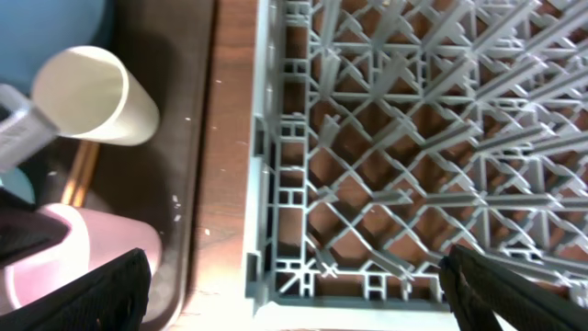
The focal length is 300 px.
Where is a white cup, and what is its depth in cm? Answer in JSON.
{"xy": [90, 97], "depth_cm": 27.4}
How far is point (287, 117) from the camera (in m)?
0.30
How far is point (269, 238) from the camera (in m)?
0.28
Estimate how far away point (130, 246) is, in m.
0.25
